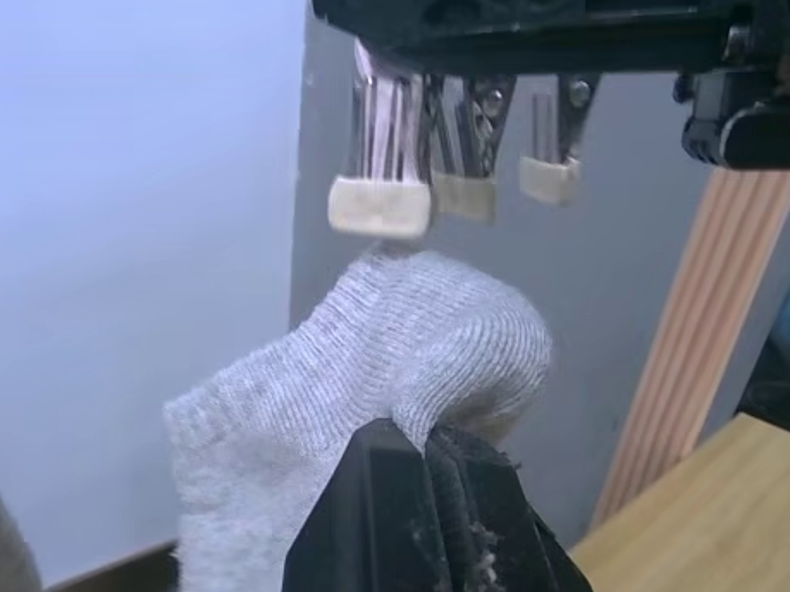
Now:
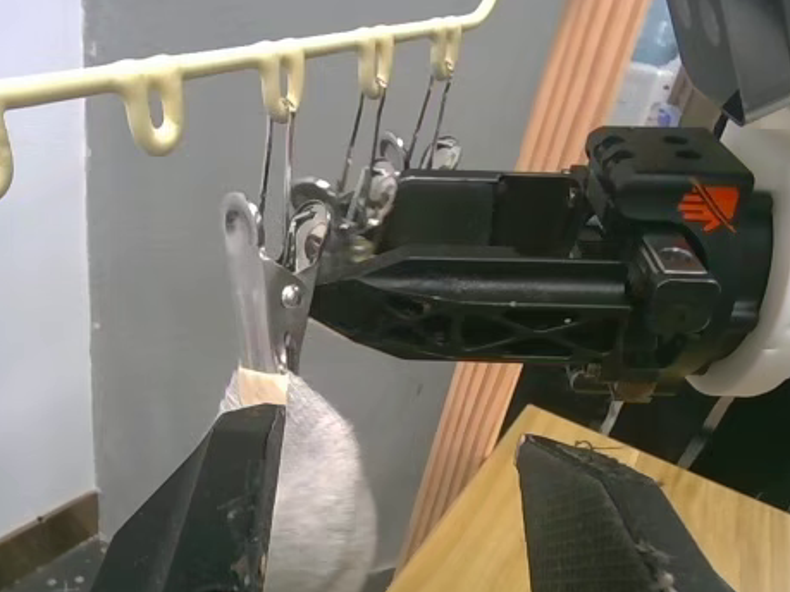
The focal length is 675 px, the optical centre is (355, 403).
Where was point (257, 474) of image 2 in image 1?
on the gripper
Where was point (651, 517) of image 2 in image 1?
on the gripper
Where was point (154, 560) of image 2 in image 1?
on the gripper
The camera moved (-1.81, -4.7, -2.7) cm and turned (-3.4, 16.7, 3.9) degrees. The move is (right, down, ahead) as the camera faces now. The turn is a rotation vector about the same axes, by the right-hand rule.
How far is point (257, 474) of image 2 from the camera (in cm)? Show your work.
Same point in image 1: it moves with the camera, so can't triangulate
Depth by eye ~ 7.6 cm
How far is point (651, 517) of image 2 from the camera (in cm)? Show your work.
Same point in image 1: it moves with the camera, so can't triangulate
Depth by eye ~ 7.4 cm
